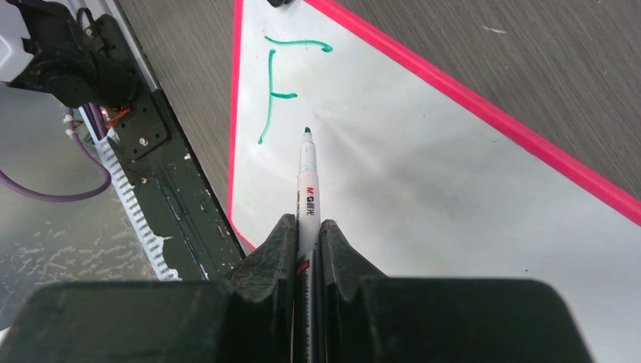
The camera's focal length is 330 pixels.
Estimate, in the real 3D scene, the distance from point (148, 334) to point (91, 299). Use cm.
0.8 centimetres
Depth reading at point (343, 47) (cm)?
15.2 centimetres
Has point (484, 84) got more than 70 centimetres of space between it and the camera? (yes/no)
No
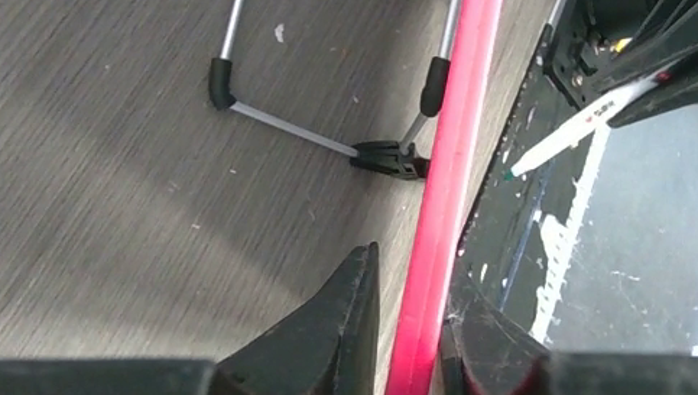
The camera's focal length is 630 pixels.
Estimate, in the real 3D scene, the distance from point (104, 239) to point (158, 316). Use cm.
4.5 centimetres
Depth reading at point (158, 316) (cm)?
30.9 centimetres
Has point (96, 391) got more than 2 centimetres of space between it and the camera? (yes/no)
Yes
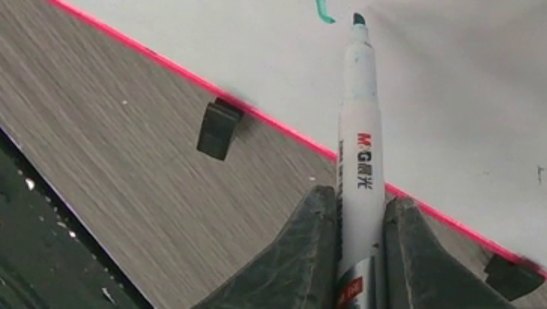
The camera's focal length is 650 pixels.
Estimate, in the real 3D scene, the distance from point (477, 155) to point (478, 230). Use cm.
5.8 centimetres
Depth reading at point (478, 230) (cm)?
26.4 centimetres
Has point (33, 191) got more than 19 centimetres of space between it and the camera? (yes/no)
Yes
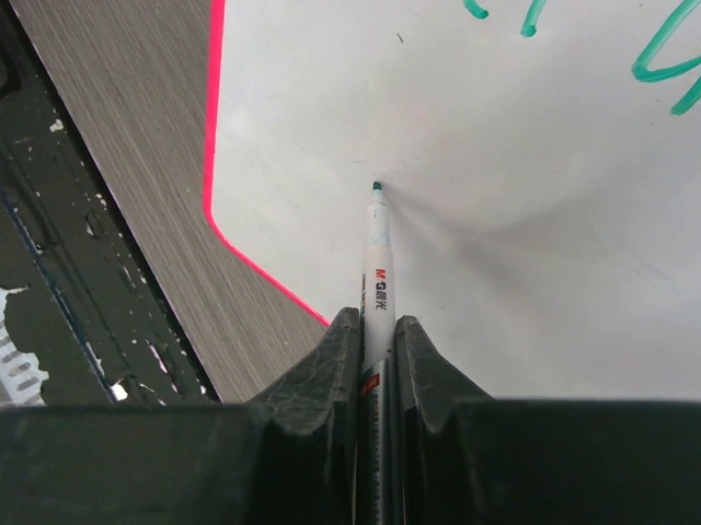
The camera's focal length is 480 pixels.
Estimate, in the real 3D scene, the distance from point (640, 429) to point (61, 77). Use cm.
37.8 centimetres
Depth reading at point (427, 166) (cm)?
16.0 centimetres
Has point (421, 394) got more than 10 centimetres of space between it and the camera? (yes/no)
No
